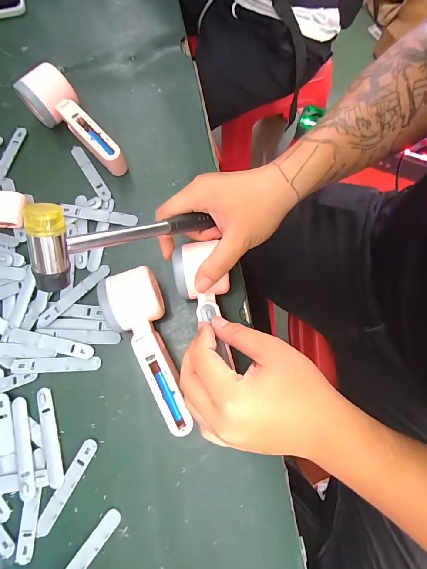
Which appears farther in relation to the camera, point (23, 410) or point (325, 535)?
point (325, 535)

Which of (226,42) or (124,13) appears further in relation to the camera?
(226,42)

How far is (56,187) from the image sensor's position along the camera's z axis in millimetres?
385

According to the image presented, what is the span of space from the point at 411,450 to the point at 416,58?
341 mm

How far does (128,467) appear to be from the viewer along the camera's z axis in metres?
0.315

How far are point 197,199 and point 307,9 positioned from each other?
0.535 metres

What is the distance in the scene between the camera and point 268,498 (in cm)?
30.5

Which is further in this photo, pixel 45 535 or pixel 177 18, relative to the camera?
pixel 177 18

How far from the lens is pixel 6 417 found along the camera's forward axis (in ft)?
1.053

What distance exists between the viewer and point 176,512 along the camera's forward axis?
307 mm

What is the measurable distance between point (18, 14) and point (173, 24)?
23.9 cm

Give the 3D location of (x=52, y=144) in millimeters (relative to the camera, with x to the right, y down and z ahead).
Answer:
(-217, -190, 401)

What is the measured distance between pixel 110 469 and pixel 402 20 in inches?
64.21

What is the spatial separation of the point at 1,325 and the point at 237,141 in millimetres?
766

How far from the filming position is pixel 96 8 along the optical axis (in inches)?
17.59

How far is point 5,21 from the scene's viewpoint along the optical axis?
0.435 m

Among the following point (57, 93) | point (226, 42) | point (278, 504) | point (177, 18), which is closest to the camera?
point (278, 504)

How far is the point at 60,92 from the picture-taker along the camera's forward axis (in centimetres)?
36.7

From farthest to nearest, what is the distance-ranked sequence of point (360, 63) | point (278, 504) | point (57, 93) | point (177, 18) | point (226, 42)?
point (360, 63)
point (226, 42)
point (177, 18)
point (57, 93)
point (278, 504)

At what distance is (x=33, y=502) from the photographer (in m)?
0.304

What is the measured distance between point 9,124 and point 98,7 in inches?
9.16

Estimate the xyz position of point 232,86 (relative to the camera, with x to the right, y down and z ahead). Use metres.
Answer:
(0.037, -0.381, 0.566)

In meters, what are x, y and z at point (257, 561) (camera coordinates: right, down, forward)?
(0.041, 0.260, 0.299)
